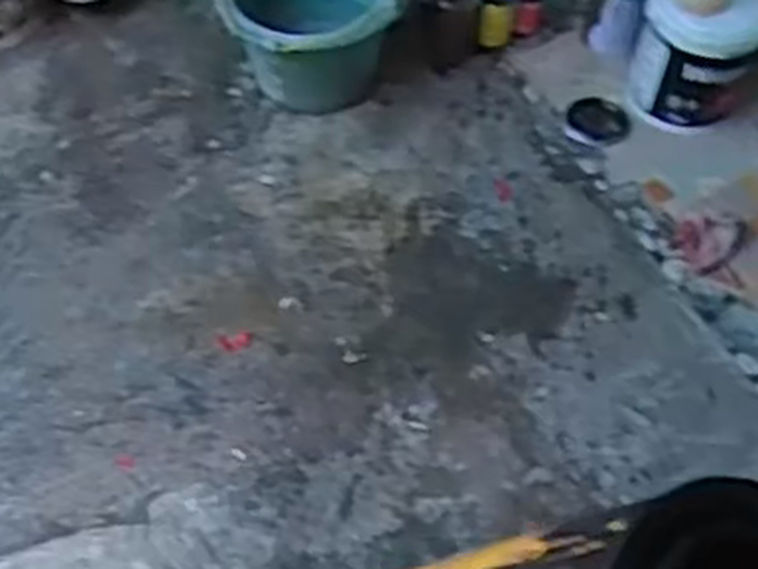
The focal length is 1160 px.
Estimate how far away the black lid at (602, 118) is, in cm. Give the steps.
Edge pixels: (564, 121), (631, 121)
Actual span ≈ 10.4 cm
Span in the image = 631 - 564 = 67 px
Distance from the camera = focal length × actual span / span in the image = 1160 × 10.4 / 67 = 180.1 cm
